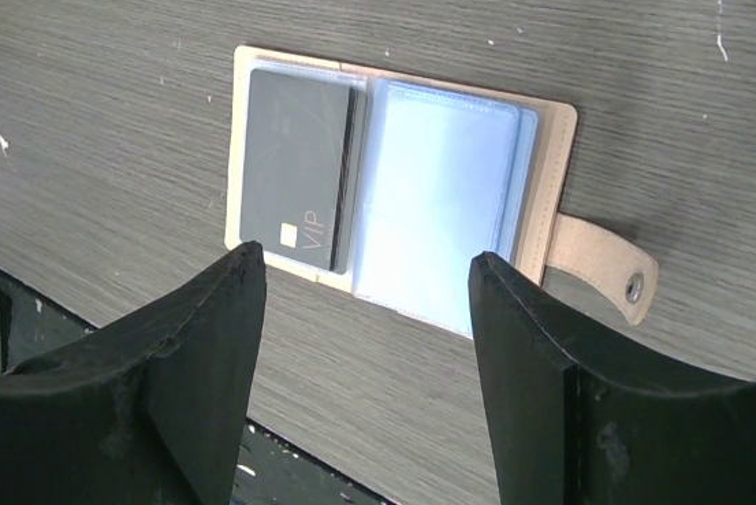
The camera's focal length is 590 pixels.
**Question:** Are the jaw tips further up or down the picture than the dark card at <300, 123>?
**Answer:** down

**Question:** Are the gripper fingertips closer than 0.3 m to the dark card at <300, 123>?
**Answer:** yes

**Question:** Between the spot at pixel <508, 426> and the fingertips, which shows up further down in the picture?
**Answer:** the spot at pixel <508, 426>

